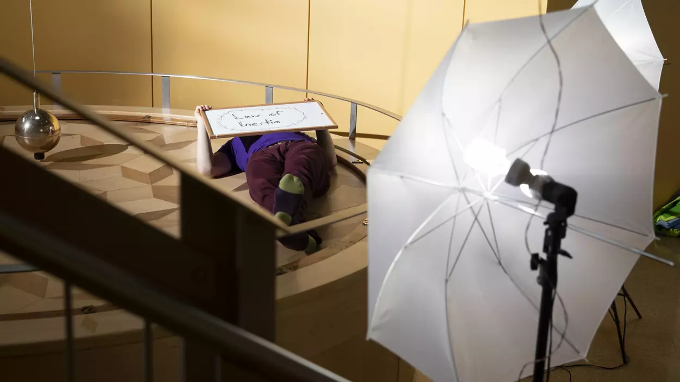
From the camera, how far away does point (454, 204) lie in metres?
1.21

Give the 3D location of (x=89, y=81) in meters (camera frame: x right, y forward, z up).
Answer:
(-2.48, 6.13, 1.08)

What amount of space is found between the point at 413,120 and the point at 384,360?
5.46 ft

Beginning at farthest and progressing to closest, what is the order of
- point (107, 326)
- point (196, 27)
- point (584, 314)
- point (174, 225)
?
point (196, 27) > point (174, 225) > point (107, 326) > point (584, 314)

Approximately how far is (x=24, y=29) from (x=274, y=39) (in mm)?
2337

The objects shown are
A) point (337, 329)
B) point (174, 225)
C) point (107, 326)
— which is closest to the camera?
point (107, 326)

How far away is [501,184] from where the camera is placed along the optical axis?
1.19 meters

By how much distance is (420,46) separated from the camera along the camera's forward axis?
19.2 feet

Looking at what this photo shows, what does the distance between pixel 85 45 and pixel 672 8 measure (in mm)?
5611

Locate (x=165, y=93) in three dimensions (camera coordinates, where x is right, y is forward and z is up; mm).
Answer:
(-1419, 5043, 799)

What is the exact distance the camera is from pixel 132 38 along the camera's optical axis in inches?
239

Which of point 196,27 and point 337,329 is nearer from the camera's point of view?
point 337,329

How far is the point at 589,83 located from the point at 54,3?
582 cm

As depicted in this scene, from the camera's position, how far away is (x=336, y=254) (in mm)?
2576

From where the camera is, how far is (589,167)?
120 centimetres

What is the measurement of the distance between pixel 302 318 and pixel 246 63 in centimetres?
433

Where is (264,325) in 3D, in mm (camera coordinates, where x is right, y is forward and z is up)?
(-125, 1023, -222)

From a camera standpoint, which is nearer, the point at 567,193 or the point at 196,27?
the point at 567,193

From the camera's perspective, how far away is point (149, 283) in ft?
2.92

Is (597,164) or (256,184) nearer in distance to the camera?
(597,164)

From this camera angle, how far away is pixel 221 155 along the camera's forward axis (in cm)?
390

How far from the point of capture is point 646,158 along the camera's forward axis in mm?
1166

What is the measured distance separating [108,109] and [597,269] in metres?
4.62
